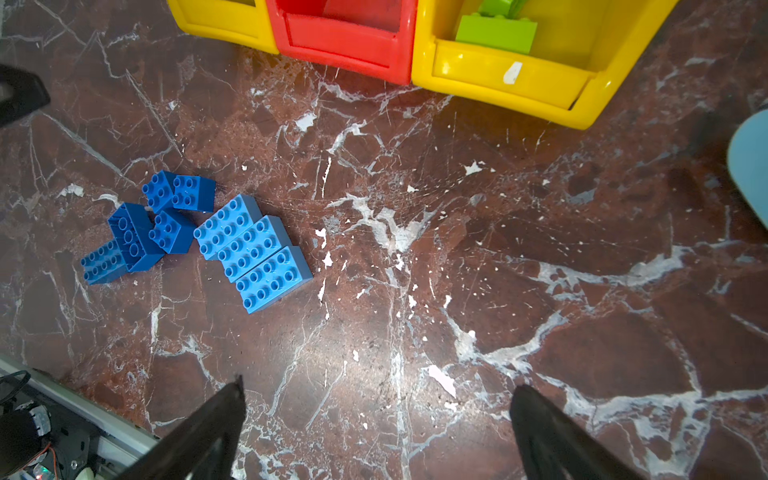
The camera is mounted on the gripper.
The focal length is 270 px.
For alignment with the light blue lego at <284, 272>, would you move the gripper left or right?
Going by the photo, left.
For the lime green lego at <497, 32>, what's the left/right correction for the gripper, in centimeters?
8.3 centimeters right, more or less.
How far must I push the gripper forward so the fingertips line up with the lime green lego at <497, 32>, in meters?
0.151 meters from the fingertips.
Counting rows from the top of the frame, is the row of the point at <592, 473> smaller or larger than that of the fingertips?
The row number is larger for the point at <592, 473>.
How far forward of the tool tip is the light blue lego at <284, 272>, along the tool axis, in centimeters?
13.9 centimeters.
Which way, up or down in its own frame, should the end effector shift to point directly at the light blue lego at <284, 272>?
You'd move down.
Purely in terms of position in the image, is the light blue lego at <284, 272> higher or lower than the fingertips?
In the image, the light blue lego at <284, 272> appears higher than the fingertips.
